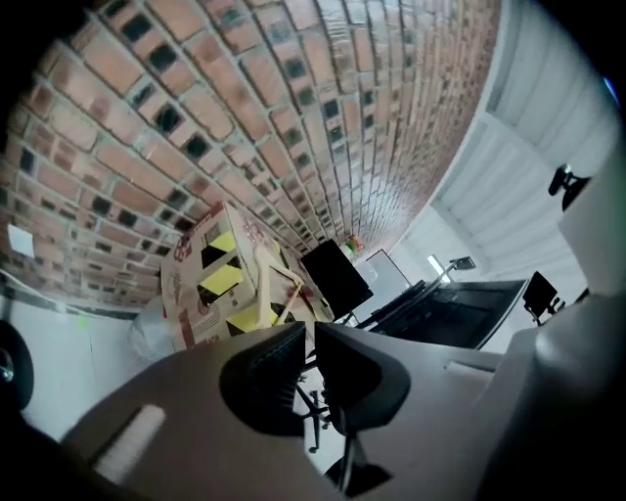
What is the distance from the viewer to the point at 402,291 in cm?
176.9

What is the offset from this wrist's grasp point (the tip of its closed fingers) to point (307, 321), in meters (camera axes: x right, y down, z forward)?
(-0.019, 0.133, 0.254)

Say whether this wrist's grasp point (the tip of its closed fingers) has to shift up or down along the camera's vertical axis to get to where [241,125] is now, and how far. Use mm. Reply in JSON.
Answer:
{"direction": "up", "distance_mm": 299}

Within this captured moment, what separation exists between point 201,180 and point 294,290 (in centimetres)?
38.4

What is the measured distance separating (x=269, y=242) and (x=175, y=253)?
0.297 meters

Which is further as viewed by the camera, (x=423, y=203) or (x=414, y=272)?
(x=414, y=272)

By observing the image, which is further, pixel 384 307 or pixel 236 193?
pixel 384 307

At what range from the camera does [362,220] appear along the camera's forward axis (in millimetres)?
937

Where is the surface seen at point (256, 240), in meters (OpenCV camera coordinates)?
(-0.155, -0.028, 0.398)

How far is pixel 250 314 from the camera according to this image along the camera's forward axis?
0.217 m

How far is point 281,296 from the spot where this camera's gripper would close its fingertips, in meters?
0.231

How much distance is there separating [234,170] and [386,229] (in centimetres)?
158.6

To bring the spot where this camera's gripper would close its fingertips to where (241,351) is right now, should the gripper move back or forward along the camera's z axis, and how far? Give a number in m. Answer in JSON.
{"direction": "back", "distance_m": 0.047}

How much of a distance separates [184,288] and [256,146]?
0.365m

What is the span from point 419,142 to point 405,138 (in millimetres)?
151

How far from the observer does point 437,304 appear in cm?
69.9

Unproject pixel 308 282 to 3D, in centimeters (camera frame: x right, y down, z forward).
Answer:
(-1.6, 15.5, 70.0)

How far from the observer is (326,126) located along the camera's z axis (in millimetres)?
313

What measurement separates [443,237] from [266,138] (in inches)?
122.33

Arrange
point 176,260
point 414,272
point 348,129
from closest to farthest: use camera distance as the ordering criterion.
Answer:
point 176,260, point 348,129, point 414,272

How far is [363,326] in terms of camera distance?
1.014 m

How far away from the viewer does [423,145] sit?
1.844ft

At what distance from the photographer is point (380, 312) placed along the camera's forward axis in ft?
3.355

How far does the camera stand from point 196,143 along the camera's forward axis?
20.0 centimetres

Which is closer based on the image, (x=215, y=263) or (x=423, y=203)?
(x=215, y=263)

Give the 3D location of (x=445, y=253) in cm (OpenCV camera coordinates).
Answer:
(259.2, 7.3, 229.5)

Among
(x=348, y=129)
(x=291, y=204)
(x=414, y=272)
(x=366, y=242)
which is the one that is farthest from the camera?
(x=414, y=272)
